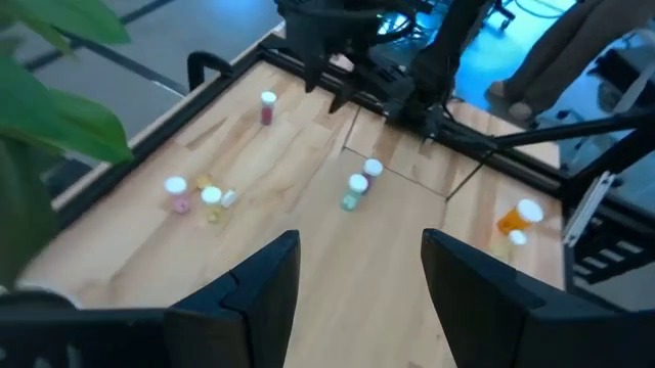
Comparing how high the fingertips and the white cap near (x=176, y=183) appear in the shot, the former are lower.
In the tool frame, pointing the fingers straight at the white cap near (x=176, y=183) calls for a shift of 222 mm to the left and 94 mm down.
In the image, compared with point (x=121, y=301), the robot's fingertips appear higher.
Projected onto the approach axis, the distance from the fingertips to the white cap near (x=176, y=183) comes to 329 mm.
